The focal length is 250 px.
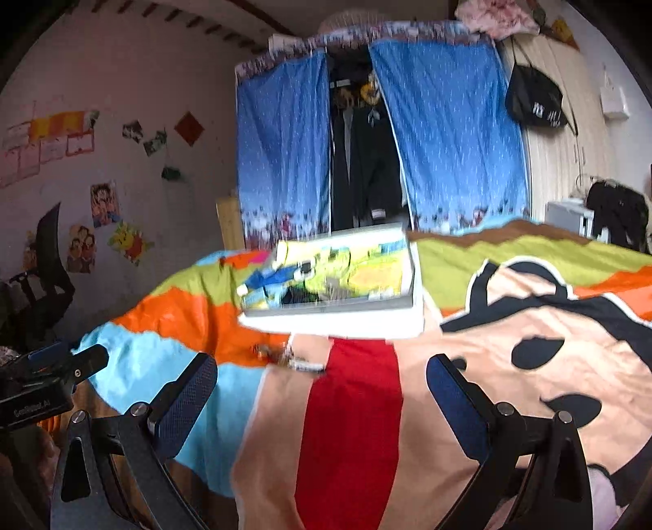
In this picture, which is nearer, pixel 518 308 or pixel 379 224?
pixel 518 308

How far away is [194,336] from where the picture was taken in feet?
1.514

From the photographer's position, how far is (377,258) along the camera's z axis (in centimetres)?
55.4

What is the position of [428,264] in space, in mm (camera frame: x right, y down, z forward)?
(224, -40, 491)

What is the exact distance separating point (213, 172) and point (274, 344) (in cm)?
269.4

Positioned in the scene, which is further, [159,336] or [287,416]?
[159,336]

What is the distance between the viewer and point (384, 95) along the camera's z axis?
37.55 inches

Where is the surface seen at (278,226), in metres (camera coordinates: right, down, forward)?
(-0.259, -0.341, 1.458)

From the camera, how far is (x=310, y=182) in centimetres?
126.2

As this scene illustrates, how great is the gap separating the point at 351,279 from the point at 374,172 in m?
0.896

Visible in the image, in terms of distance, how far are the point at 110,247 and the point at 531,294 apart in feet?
8.011

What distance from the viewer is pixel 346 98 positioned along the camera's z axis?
108.7 cm

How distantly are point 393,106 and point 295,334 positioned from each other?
3.763 feet

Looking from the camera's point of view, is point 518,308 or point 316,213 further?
point 316,213

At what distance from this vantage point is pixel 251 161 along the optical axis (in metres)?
1.363

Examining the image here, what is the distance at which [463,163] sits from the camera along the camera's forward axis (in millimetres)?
962

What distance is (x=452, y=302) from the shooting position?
1.391 feet

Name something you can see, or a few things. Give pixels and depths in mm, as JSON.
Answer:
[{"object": "jewelry", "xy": [292, 358], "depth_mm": 416}]
